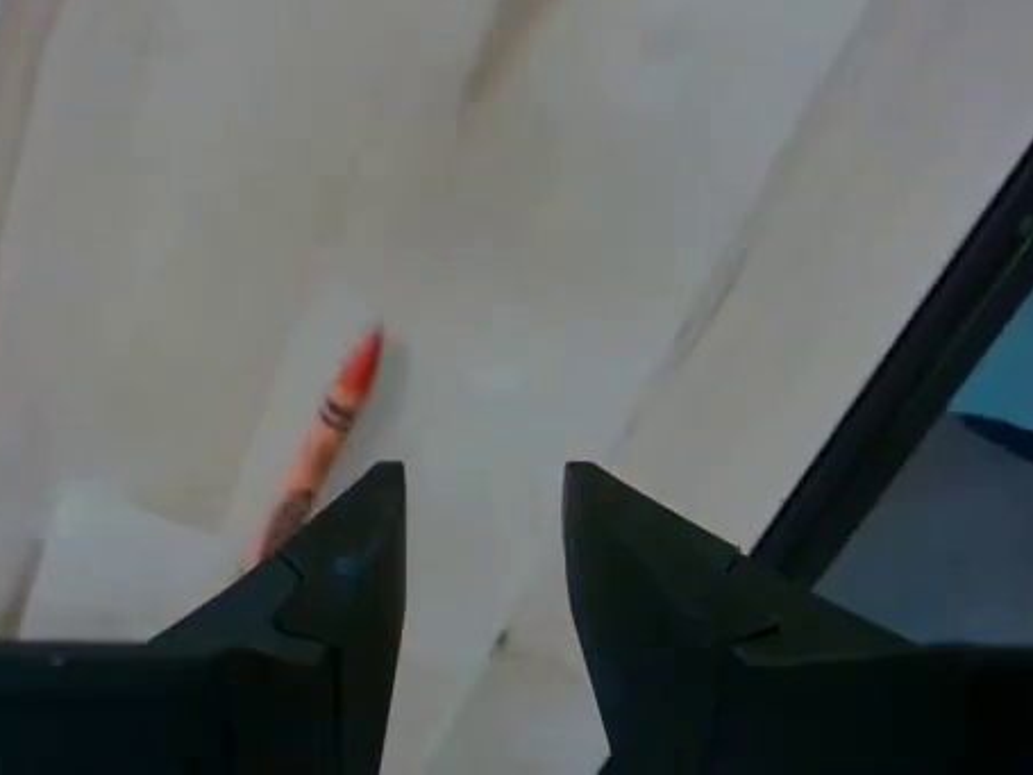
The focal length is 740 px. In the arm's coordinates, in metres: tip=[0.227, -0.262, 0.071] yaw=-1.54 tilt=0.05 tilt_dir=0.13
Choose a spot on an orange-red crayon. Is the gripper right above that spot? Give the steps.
Orange-red crayon: at (330, 421)
Spot straight below the gripper: (467, 350)
Offset right in the image ≈ -0.036 m
Offset up in the image ≈ -0.019 m
Image right, in the arm's axes = (cos(yaw), sin(yaw)) = (cos(-1.54), sin(-1.54)) = (0.031, -1.000)
Image up, in the arm's axes = (-sin(yaw), cos(yaw)) = (1.000, 0.031)
Move = offset right * image right + offset up * image up = -0.036 * (0.031, -1.000) + (-0.019) * (1.000, 0.031) = (-0.020, 0.035) m
Target = tip + move = (0.227, -0.262) + (-0.020, 0.035) = (0.207, -0.227) m
Length of the move = sqrt((-0.020)^2 + 0.035^2) = 0.040 m
Lined up (within 0.02 m)? 0.040 >= 0.02, so no
